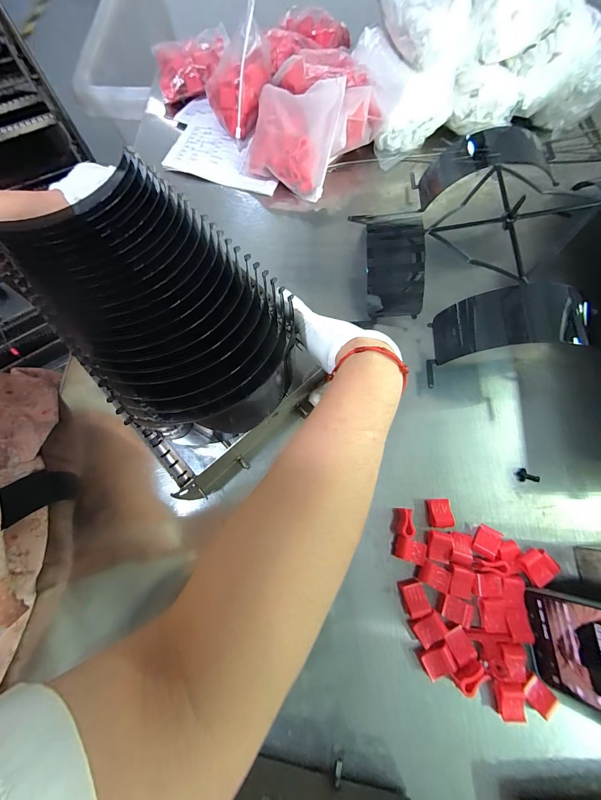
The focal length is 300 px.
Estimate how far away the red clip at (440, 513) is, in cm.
30.9
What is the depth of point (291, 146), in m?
0.414
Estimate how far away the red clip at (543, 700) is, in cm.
25.9
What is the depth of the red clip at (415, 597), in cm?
28.4
